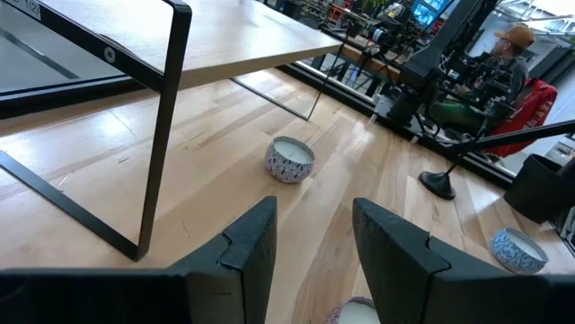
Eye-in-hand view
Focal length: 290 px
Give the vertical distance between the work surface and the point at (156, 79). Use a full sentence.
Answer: Relative to the work surface, the height of the point at (156, 79) is 0.143 m.
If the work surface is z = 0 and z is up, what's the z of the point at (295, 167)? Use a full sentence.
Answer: Measured up from the work surface, the point at (295, 167) is at 0.028 m.
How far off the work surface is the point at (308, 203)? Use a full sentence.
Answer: Measured up from the work surface, the point at (308, 203) is at 0.000 m.
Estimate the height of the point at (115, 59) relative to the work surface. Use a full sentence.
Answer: The point at (115, 59) is 0.141 m above the work surface.
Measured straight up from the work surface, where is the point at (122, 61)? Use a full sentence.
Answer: The point at (122, 61) is 0.142 m above the work surface.
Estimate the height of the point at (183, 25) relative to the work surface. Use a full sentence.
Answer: Measured up from the work surface, the point at (183, 25) is at 0.171 m.
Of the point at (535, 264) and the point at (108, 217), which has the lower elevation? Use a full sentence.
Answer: The one that's lower is the point at (108, 217).
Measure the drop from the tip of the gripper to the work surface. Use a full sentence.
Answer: To bring its tips level with the work surface, the hand must descend 0.138 m.
